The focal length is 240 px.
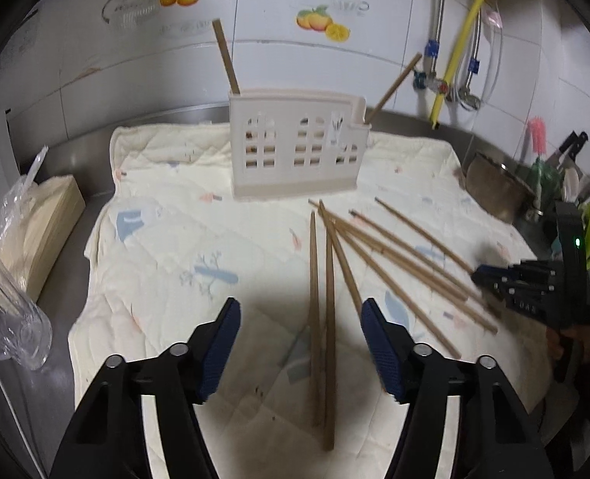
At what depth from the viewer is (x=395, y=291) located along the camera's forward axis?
0.714 ft

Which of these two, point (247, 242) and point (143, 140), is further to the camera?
point (143, 140)

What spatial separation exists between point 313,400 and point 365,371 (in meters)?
0.048

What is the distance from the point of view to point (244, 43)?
0.909 ft

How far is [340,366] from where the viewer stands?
164mm

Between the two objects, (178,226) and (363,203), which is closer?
(178,226)

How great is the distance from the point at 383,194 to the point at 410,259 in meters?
0.145

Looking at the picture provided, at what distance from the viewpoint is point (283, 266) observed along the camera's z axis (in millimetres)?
237

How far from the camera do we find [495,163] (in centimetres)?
40.8

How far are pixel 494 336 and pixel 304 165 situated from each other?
31.5cm

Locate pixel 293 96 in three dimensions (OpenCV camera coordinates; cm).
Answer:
(-0.2, -16.2, 23.4)

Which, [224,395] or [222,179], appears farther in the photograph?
[222,179]

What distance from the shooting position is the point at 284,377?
0.508 feet

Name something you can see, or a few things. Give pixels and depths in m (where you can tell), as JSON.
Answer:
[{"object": "pale wooden block", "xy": [39, 231]}, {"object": "loose brown wooden chopsticks", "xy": [383, 248], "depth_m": 0.260}, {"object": "cream quilted cloth", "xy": [163, 239], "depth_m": 0.246}]

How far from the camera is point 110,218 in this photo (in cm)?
24.2

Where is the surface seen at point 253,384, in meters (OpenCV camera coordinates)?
(-0.031, 0.105, 0.149)

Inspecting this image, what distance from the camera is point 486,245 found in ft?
0.952

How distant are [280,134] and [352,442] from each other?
30.9cm
